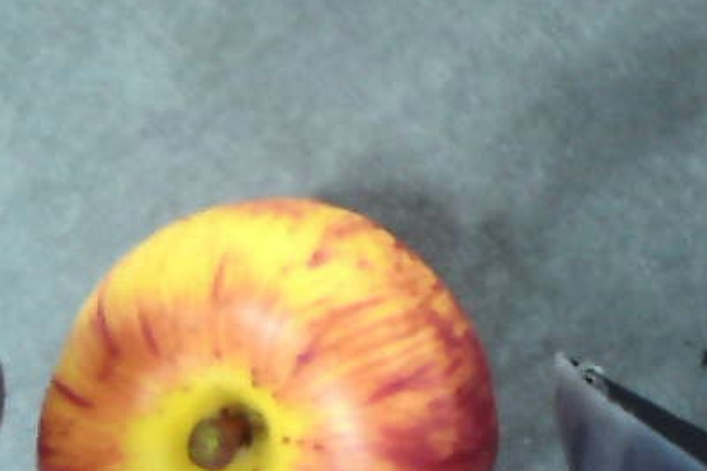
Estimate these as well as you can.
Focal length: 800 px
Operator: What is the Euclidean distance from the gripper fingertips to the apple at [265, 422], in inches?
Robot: about 1.1in
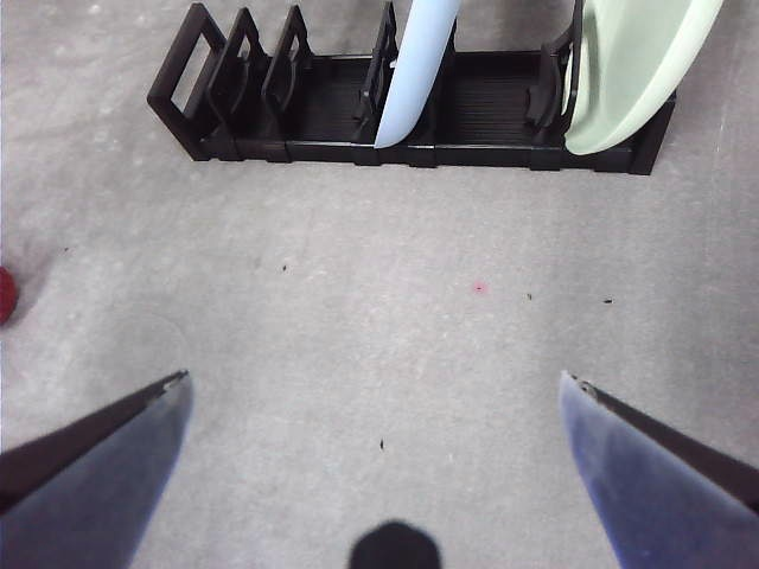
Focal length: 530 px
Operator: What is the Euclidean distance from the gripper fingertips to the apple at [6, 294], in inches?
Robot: about 17.7in
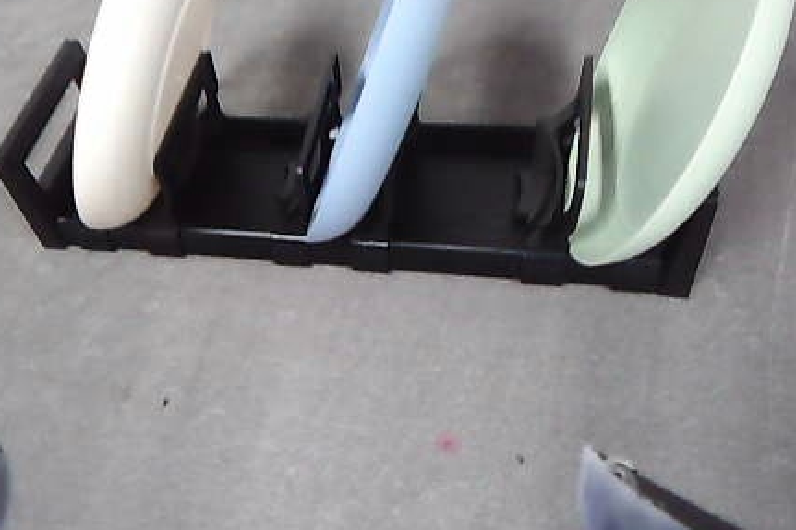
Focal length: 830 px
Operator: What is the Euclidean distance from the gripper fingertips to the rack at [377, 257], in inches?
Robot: about 14.3in
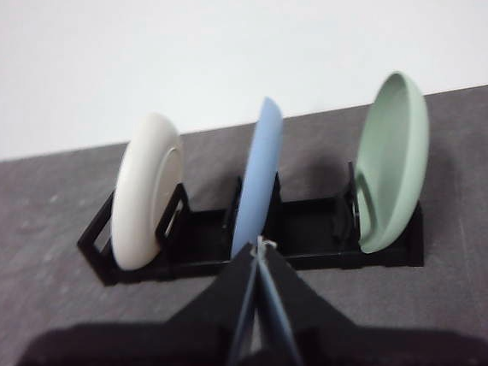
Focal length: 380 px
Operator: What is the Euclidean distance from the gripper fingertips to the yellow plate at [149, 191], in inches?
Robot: about 12.0in
